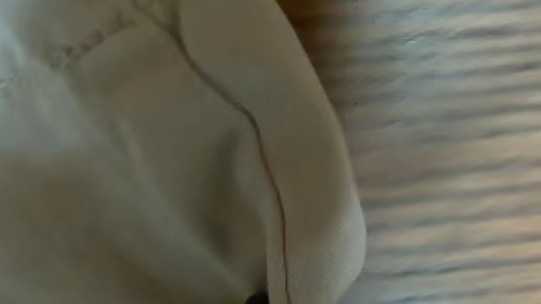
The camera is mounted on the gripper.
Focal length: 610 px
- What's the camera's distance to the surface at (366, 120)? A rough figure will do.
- Around 9 centimetres.
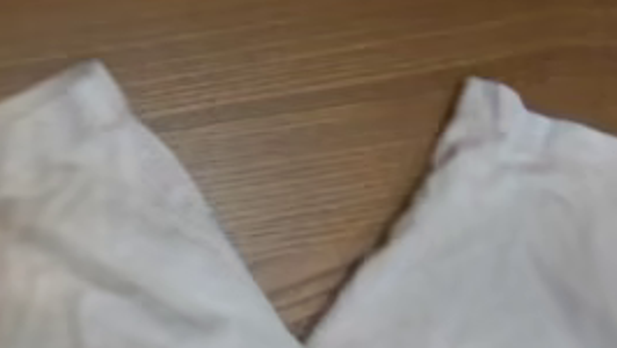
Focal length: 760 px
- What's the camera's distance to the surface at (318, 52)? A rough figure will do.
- Around 48 centimetres.
